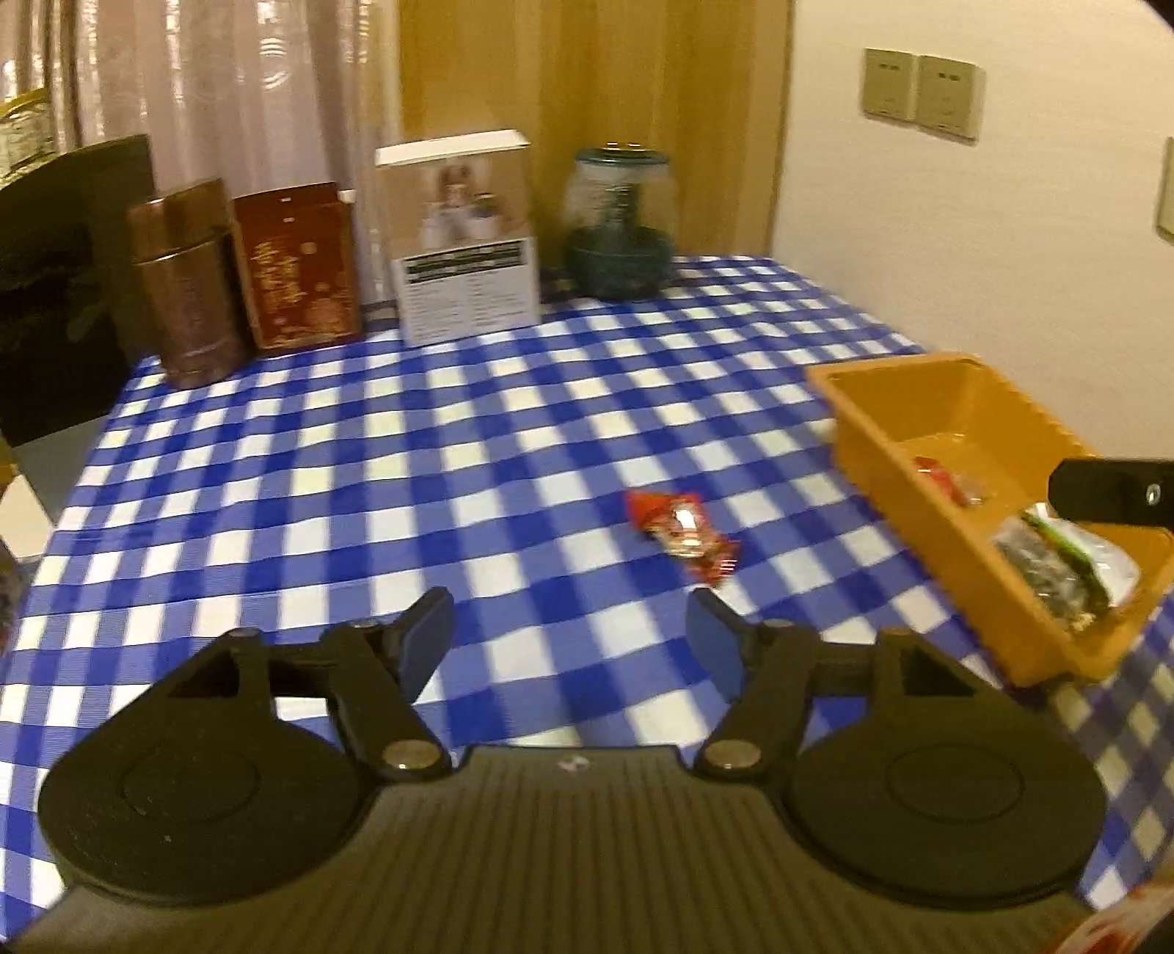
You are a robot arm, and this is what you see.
how long is the thing, the red snack packet
Report lengths in millimeters.
71
Which one is less deep in the scene, the orange bin or the dark green jar?
orange bin
Which is more close to camera, the red box at column 301, row 268 or the blue checked tablecloth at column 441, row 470?
blue checked tablecloth
Between the red snack packet and the brown tin, what's closest to the camera?
red snack packet
In this picture, how far from the camera is the white box at column 466, row 241 in millimeters?
456
